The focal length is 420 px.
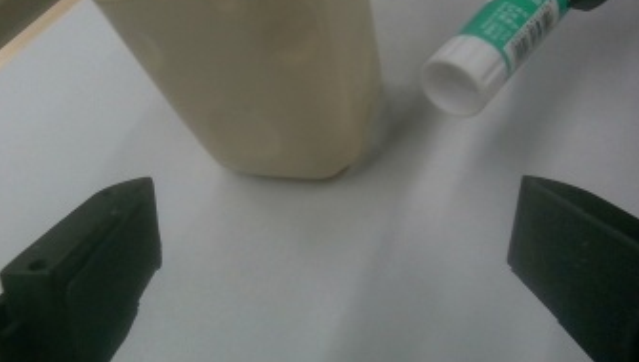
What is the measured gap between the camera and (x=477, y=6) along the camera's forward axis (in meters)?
0.248

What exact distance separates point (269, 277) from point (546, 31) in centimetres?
14.4

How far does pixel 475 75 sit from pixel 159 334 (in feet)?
0.535

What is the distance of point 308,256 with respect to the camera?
182mm

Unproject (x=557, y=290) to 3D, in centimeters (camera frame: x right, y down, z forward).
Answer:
(4.6, 2.1, 8.3)

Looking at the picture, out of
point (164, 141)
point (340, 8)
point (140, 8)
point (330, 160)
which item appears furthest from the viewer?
point (164, 141)

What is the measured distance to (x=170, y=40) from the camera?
13.6cm

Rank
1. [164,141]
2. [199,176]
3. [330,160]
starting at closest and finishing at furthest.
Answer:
[330,160]
[199,176]
[164,141]

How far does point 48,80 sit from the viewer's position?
1.081ft

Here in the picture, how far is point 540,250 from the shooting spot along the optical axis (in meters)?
0.087

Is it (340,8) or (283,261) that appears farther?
(283,261)

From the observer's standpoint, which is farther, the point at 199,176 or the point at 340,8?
the point at 199,176

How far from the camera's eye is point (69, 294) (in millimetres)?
60

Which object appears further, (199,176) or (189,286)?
(199,176)

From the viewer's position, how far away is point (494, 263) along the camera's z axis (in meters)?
0.161

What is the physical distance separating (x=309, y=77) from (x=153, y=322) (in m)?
0.128

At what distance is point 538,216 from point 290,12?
88 mm

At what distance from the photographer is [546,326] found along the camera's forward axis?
14.5 cm

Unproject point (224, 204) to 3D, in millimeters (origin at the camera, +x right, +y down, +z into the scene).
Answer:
(-49, 12, 209)

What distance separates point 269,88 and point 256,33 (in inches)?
0.95

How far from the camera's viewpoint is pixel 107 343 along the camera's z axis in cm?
7.0

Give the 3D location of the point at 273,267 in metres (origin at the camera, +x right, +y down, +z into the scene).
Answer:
(-0.020, 0.038, 0.183)

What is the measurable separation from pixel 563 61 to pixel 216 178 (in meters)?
0.185
